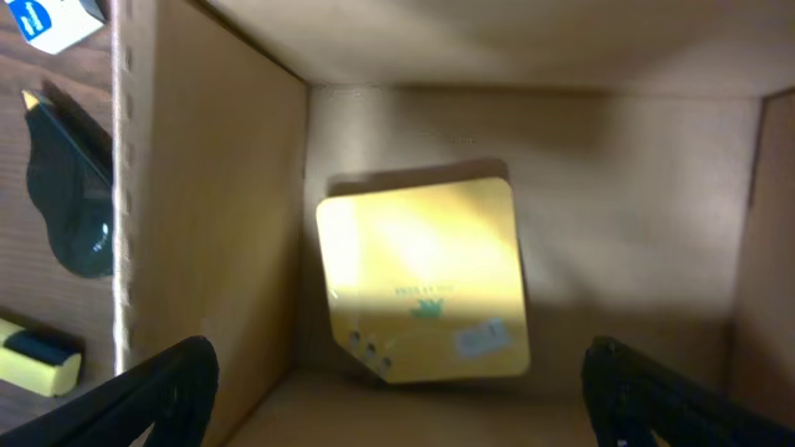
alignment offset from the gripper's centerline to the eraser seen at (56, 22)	15.1 centimetres left, 7.8 centimetres up
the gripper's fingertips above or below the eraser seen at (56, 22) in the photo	below
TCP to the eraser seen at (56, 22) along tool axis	12.6 centimetres
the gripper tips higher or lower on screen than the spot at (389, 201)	lower
